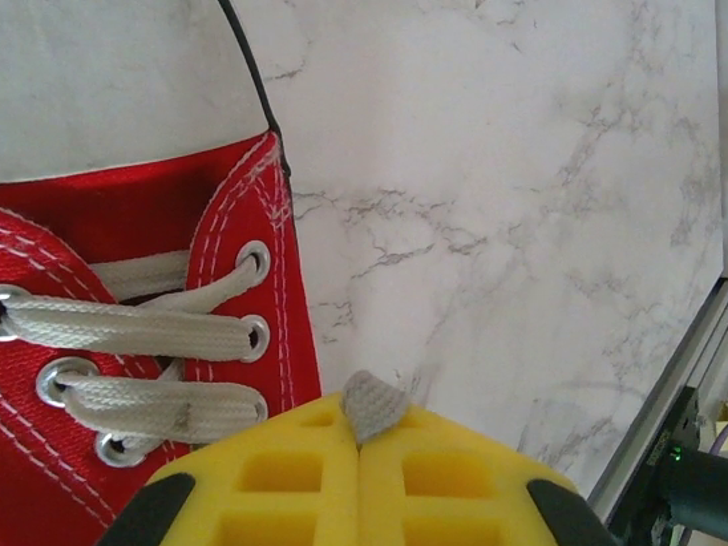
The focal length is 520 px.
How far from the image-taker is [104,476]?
0.096 m

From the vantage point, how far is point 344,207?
0.177 meters

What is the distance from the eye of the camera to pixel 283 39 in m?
0.155

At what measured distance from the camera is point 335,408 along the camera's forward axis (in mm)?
85

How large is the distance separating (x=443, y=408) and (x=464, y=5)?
17.2 cm

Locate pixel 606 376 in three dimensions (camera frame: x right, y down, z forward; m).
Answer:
(0.165, 0.070, 0.356)

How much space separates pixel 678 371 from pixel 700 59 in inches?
11.34

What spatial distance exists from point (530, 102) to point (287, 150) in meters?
0.157

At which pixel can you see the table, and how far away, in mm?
(504,144), 246 mm

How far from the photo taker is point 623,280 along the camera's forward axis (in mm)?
369

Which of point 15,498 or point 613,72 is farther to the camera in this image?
point 613,72

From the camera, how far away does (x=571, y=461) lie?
325mm

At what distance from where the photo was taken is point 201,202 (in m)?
0.098

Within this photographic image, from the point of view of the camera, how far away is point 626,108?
0.353 metres

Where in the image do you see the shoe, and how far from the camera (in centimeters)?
(12, 477), 8.7 centimeters

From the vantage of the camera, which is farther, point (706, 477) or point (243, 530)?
point (706, 477)

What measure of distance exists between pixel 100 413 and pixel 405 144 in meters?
0.145

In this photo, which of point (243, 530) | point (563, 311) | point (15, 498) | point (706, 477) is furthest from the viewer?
point (706, 477)

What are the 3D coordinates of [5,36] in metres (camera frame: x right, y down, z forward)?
(-0.051, -0.034, 0.072)
